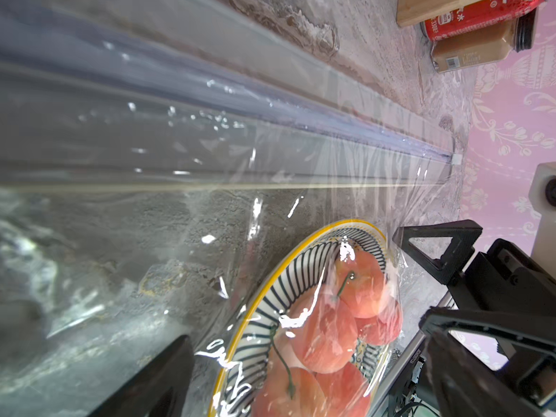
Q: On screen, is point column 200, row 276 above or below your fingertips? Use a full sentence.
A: In the photo, point column 200, row 276 is above the fingertips.
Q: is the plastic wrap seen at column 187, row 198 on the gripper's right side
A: No
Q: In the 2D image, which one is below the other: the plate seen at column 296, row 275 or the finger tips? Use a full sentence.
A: The finger tips appear below the plate seen at column 296, row 275 in the 2D image.
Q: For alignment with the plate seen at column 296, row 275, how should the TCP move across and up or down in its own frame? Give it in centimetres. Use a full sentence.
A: The gripper should go 1.1 centimetres to the left and 2.9 centimetres down.
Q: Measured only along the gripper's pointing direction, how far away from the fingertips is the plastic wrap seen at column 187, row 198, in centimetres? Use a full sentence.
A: The approach depth from the fingertips to the plastic wrap seen at column 187, row 198 is about 5.2 centimetres.
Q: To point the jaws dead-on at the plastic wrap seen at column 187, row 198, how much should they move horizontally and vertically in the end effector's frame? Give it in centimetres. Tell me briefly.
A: Move 6.5 centimetres to the left and 3.6 centimetres up.
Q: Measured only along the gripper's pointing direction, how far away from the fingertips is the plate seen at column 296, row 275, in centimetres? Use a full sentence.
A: To be level with the plate seen at column 296, row 275, the gripper must still advance 7.0 centimetres.
